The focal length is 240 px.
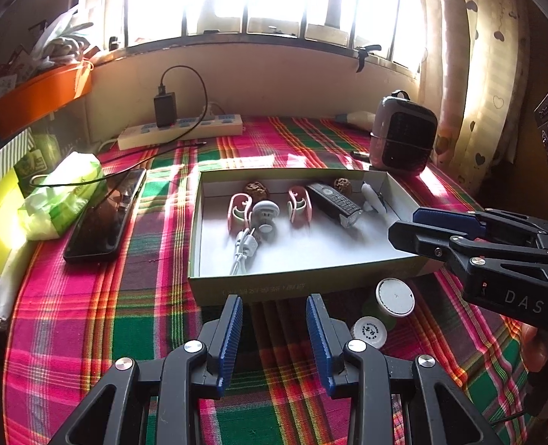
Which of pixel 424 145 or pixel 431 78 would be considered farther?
pixel 431 78

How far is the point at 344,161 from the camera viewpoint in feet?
1.255

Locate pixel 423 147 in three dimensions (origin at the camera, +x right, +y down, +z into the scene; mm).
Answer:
(252, -133, 329)

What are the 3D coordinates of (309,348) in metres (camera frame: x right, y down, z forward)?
(0.025, 0.089, 0.148)

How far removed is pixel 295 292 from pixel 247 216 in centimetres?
9.0

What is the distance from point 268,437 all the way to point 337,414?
0.047m

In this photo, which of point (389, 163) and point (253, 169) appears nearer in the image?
point (253, 169)

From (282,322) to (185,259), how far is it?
101mm

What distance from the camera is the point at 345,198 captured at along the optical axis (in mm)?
251

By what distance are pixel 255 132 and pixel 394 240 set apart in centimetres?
39.8

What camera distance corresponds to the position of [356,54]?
486 mm

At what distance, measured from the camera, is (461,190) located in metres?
0.387

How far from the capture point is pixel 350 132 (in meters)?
0.532

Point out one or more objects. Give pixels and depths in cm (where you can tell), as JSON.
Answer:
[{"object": "small heater", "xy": [403, 134], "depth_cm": 32.1}, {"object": "power strip", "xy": [182, 129], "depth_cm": 40.2}, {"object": "curtain", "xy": [483, 77]}, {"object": "green tissue pack", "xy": [64, 195]}, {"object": "black phone", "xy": [106, 218], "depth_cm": 22.0}, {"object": "white cable", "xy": [243, 249]}]

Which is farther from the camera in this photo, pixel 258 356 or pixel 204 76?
pixel 204 76

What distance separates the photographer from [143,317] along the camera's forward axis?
0.152 metres

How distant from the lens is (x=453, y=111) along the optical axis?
391 millimetres

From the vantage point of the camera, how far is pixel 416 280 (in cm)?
20.1
